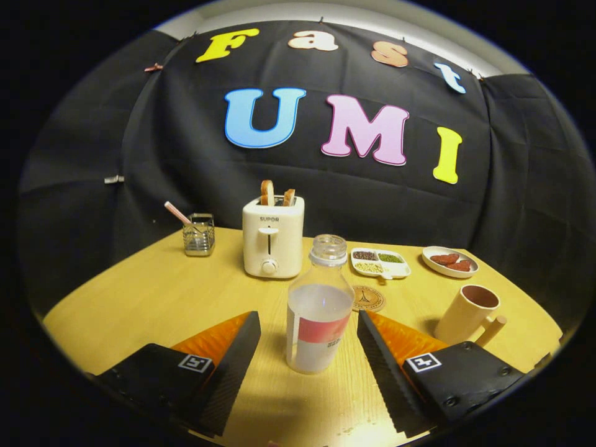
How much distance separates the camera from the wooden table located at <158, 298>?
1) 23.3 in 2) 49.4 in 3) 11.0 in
3) 11.0 in
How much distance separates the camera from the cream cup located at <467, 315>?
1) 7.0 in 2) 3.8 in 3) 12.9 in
1) 7.0 in
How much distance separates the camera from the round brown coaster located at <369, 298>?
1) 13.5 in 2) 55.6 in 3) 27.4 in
1) 13.5 in
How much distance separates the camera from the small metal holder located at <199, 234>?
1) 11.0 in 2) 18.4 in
2) 18.4 in
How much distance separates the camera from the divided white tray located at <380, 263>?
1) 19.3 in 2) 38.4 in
1) 19.3 in
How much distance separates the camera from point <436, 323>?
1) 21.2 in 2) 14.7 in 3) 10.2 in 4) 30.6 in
3) 10.2 in
